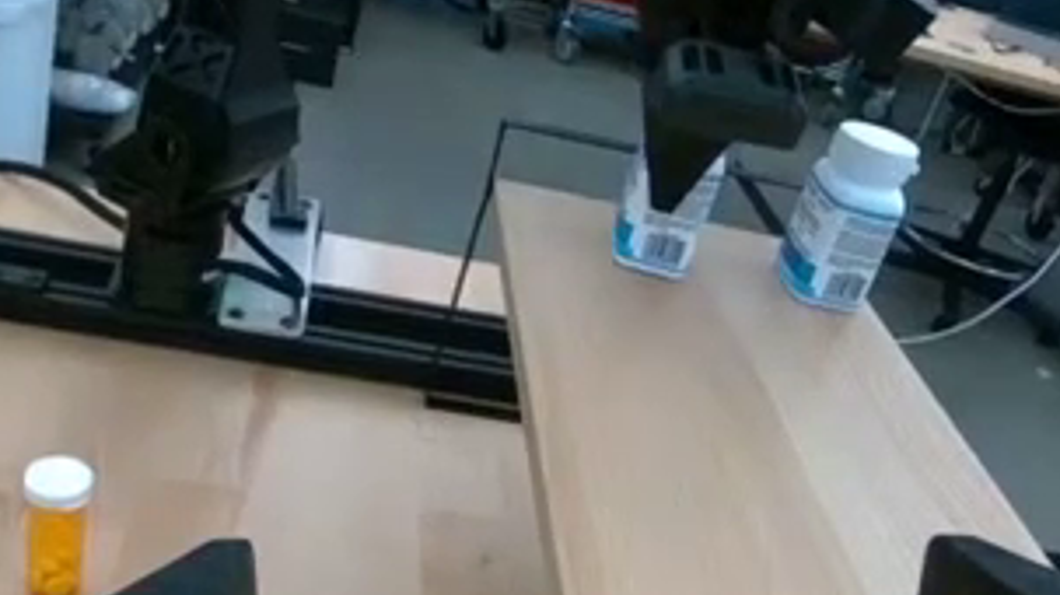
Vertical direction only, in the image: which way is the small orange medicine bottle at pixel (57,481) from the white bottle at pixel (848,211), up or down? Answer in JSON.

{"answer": "down"}

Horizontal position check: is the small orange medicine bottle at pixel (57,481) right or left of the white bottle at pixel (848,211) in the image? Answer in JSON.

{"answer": "left"}

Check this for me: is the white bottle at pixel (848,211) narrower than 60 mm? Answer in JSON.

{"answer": true}

